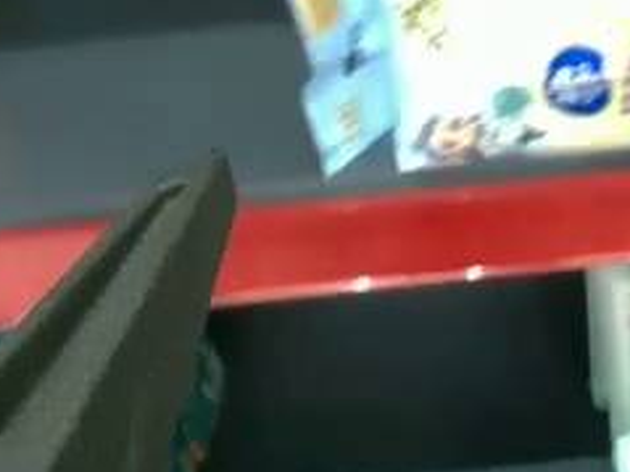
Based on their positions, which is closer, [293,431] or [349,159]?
[349,159]

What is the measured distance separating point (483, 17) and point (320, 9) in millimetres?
58

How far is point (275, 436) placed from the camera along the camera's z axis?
72.6 cm

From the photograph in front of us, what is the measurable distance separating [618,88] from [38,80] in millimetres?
270

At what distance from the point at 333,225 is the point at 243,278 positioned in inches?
1.70

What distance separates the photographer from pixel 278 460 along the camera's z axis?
710mm

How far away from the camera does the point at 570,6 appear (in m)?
0.292

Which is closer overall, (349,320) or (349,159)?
(349,159)

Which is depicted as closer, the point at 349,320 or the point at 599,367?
the point at 599,367

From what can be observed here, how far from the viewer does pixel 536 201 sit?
0.340 m

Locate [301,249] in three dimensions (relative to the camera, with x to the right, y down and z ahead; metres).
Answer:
(-0.003, 0.005, 0.360)

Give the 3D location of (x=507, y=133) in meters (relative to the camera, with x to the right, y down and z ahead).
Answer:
(0.075, -0.040, 0.330)

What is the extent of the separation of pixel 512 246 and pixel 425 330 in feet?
1.419

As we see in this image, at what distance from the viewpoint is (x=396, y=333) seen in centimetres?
77.8

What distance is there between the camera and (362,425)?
0.720 m

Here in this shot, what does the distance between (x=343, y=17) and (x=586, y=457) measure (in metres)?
0.472

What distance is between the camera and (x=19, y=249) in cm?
37.1

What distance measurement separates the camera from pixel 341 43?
1.067 ft

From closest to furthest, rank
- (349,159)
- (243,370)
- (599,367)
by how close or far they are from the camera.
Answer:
(349,159) → (599,367) → (243,370)

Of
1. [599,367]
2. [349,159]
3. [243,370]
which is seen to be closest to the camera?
[349,159]

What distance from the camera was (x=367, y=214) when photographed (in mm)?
352

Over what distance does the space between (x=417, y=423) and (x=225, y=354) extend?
0.185 meters

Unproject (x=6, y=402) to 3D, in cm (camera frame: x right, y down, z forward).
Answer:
(-3.1, 1.7, 9.9)
